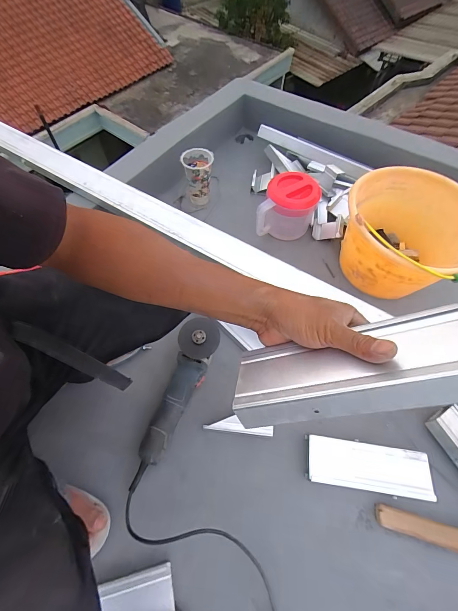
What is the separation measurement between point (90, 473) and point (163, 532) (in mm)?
185

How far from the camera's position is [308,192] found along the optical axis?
2.521ft

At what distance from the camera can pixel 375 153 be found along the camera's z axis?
104.6cm

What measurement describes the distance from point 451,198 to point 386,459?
1.945 feet

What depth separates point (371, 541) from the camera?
0.579 m

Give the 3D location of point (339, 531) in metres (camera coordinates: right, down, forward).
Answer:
(0.193, 0.394, 0.577)

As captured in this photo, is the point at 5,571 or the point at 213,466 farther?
the point at 213,466

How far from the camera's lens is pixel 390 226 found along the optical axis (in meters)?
0.837

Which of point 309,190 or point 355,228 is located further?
point 309,190

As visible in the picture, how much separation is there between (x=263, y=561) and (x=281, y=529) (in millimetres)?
54

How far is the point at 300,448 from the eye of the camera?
637mm

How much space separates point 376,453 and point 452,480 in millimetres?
144

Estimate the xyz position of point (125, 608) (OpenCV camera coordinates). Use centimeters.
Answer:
(-16.8, 47.9, 52.2)

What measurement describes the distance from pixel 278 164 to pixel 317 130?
0.213 metres

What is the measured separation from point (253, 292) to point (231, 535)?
0.467m

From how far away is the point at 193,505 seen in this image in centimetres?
57.1

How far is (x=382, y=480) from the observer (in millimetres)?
603

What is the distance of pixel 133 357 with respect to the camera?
0.720 meters

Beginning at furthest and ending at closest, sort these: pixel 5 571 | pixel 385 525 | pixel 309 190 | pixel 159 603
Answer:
pixel 309 190 > pixel 385 525 > pixel 159 603 > pixel 5 571

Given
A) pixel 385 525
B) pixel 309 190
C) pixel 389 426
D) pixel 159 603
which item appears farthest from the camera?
pixel 309 190

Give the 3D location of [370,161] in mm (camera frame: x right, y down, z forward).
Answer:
(527, -545, 1081)

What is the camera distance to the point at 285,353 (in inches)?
12.80
